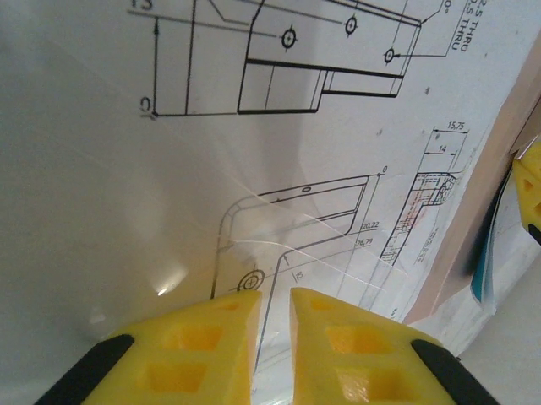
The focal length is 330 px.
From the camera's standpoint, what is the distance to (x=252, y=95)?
6.0cm

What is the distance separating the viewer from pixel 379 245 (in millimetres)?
118

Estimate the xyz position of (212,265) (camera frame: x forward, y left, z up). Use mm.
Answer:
(75, 13, -15)

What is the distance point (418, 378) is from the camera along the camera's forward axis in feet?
0.17

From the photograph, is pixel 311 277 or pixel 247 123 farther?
pixel 311 277

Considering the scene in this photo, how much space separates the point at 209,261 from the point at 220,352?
20mm

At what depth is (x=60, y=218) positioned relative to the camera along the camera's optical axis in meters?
0.05

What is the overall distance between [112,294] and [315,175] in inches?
2.03

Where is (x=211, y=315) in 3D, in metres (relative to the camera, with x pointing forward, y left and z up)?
(0.073, 0.013, -0.025)

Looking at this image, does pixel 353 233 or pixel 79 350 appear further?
pixel 353 233

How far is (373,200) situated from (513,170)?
0.12 metres

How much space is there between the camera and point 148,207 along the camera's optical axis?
0.199ft

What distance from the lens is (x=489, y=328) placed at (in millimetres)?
562

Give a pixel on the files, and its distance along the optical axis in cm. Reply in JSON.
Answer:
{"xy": [295, 127], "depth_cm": 7.0}

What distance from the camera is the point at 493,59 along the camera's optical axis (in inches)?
3.93

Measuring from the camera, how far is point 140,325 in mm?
68

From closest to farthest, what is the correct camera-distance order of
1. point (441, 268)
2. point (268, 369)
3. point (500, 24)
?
point (500, 24) < point (268, 369) < point (441, 268)

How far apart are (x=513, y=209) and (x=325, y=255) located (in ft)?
0.57
